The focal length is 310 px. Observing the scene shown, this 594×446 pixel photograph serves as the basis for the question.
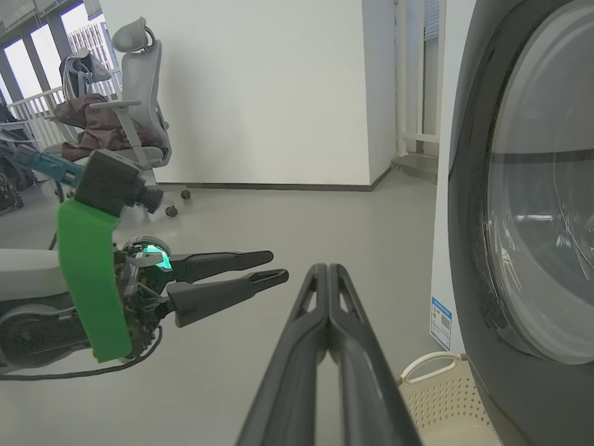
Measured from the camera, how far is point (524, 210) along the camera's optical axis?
0.371m

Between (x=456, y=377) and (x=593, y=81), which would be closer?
(x=593, y=81)

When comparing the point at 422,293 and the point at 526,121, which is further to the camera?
the point at 422,293

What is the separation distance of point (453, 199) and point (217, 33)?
1.728m

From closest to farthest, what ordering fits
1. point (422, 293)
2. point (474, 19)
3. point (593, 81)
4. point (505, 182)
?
point (593, 81) < point (474, 19) < point (505, 182) < point (422, 293)

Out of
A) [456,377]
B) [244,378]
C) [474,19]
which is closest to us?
[474,19]

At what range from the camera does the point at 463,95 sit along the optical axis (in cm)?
39.0

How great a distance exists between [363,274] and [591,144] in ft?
2.170

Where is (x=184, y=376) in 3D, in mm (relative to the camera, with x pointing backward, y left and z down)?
(-664, 242, 332)

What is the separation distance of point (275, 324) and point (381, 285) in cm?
30.8

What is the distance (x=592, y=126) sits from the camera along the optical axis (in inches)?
11.83

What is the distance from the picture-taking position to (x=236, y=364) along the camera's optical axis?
0.672 m

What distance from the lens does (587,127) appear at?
1.001 feet

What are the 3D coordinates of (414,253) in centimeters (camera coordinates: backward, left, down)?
(-97.0, -38.8, 10.0)

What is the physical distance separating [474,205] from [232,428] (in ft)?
1.845

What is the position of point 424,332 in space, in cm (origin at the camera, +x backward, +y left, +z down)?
(-66.7, -29.0, 25.0)

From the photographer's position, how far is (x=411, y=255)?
0.958 m

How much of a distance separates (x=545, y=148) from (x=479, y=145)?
0.251 feet

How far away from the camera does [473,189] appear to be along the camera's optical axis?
1.348ft

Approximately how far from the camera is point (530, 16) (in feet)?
0.959

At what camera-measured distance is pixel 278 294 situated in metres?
0.891

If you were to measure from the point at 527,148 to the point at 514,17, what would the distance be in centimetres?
15.6
